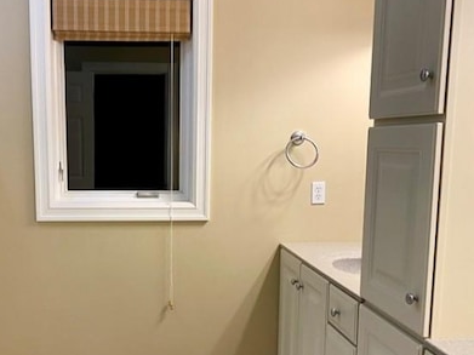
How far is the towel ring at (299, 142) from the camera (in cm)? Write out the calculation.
Endpoints: (301, 131), (301, 170)
Actual size: about 20.4 cm
Size in the image = 170 - 131 = 39 px
Focal length: about 520 px
Depth = focal length * actual size / size in the image = 520 * 20.4 / 39 = 272.0 cm
